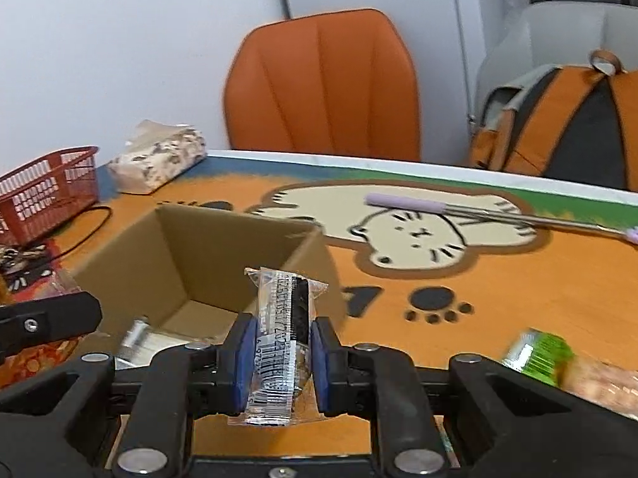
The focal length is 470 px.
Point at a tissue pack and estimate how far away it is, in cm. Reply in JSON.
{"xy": [158, 159], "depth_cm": 68.9}
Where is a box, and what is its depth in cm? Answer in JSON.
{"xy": [168, 257], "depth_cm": 38.9}
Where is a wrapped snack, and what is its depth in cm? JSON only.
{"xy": [136, 339], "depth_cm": 32.8}
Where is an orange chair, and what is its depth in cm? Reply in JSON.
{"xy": [323, 86], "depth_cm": 113.9}
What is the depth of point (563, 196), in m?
0.443
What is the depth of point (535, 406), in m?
0.071
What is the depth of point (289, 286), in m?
0.142
